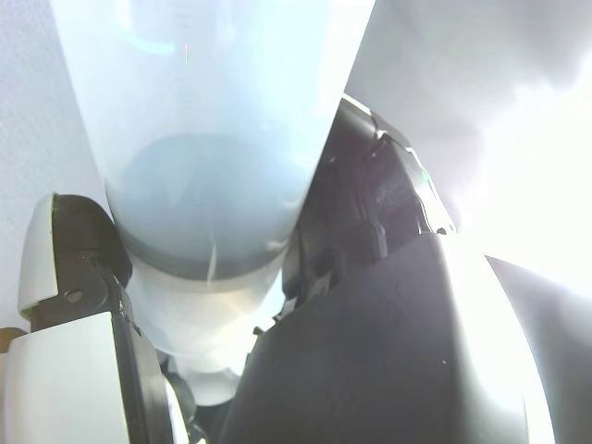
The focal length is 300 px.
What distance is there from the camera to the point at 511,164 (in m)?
0.321

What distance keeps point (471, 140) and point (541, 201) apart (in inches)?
4.41

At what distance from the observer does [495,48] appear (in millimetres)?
256

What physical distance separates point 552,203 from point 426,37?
8.98 inches

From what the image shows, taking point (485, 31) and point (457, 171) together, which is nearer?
point (485, 31)

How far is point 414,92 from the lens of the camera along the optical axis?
0.305 m

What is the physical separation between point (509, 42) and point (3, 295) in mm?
448

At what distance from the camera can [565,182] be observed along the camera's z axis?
0.312 meters

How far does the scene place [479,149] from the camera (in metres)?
0.322

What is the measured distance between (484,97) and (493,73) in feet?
0.073

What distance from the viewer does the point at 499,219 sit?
1.222ft

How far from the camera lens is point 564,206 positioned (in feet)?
1.084

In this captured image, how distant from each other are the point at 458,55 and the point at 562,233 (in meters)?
0.246

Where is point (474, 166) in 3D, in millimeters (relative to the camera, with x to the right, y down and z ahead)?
(181, -71, 336)

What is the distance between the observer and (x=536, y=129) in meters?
0.287

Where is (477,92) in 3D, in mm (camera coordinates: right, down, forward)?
(157, -132, 285)

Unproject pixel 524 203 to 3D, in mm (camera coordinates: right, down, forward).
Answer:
(245, -32, 346)

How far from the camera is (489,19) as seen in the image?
24.5 centimetres

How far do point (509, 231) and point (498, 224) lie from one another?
0.061 feet
